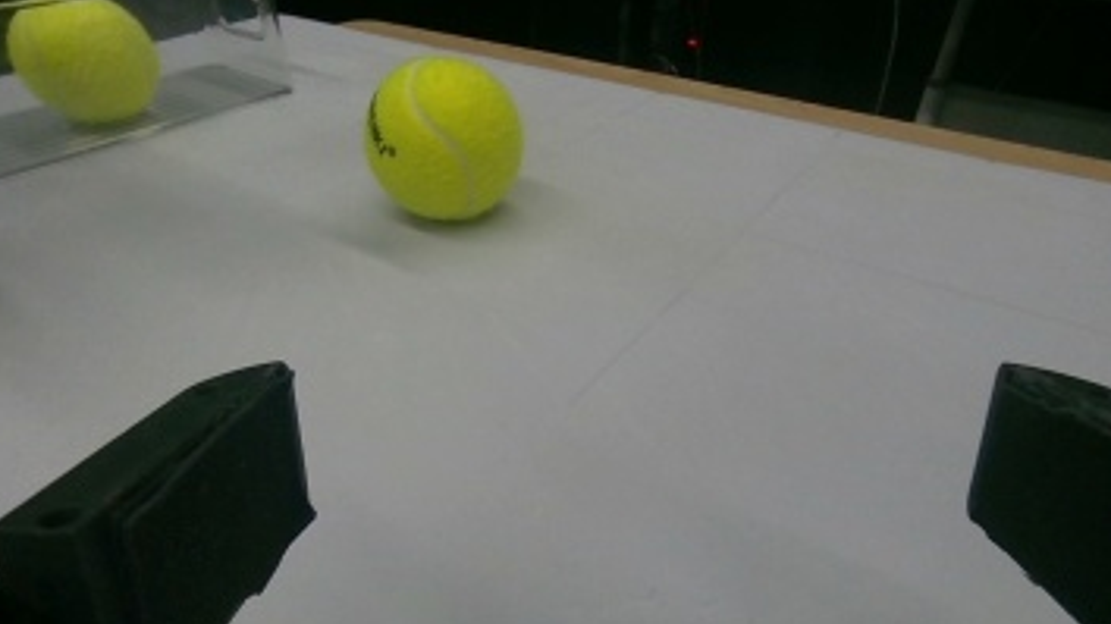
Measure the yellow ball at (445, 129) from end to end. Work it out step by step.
Real span ≈ 6.1 cm
Edges: (445, 58), (445, 217)
Span in the image = 217 - 58 = 159 px
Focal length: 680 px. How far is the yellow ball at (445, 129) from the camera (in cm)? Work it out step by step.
Distance from the camera = focal length · real span / span in the image = 680 · 6.1 / 159 = 26.1 cm
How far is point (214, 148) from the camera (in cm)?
36.4
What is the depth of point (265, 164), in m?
0.347
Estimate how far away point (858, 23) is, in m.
1.443
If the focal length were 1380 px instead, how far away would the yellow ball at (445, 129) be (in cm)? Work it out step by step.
Distance from the camera = focal length · real span / span in the image = 1380 · 6.1 / 159 = 52.9 cm
